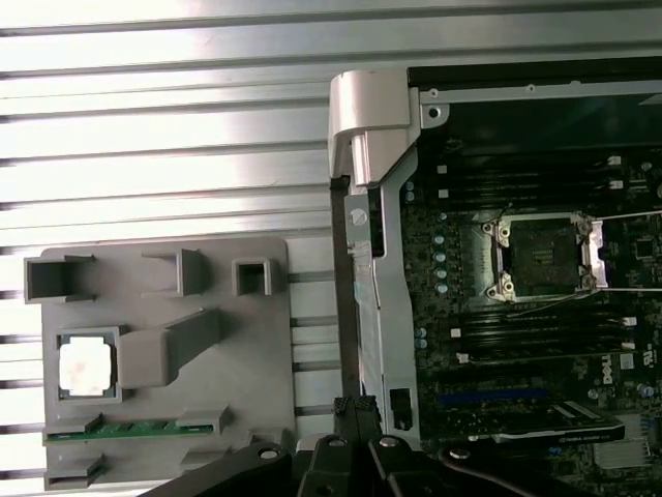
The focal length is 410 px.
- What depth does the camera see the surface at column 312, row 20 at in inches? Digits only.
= 14.9
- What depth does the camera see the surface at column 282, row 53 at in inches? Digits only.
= 14.8
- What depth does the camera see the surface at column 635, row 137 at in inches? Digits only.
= 12.8
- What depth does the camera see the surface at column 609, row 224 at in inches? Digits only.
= 14.0
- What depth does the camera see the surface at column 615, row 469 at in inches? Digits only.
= 13.8
